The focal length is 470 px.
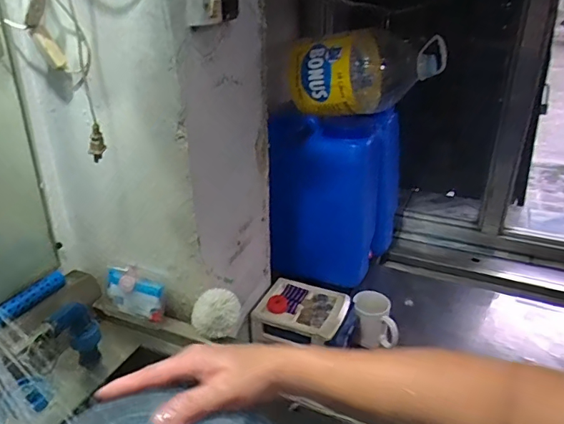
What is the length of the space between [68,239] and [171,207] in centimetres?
23.3

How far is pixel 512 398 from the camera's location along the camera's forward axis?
36.7 centimetres

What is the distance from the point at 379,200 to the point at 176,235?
659mm

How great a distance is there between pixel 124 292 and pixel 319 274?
0.681m

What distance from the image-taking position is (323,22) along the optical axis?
125.0 cm

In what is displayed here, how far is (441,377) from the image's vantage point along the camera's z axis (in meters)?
0.398

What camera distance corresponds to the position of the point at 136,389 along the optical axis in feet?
1.344

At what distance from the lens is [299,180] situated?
1.189 metres

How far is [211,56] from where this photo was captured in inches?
25.18

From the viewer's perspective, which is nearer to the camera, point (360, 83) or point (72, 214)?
point (72, 214)

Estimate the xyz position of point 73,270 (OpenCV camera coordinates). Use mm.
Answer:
(-358, 100, 814)

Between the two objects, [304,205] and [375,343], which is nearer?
[375,343]

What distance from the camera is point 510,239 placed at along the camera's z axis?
4.462ft

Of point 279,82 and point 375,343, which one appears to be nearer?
point 375,343

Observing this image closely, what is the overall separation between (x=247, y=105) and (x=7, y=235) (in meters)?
0.467

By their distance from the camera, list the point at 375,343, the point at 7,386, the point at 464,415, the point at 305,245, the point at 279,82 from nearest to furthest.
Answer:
the point at 464,415 < the point at 7,386 < the point at 375,343 < the point at 279,82 < the point at 305,245

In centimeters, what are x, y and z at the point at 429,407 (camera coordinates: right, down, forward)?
(12.2, 16.1, 39.1)

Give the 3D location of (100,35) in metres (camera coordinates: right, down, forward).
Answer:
(-0.234, -0.227, 0.609)

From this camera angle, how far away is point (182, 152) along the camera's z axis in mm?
640

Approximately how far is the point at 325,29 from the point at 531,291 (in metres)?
0.871

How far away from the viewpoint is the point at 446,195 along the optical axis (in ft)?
5.448

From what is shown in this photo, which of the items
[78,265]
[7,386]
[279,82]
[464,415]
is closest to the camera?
[464,415]

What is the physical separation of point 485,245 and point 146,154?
1.047m
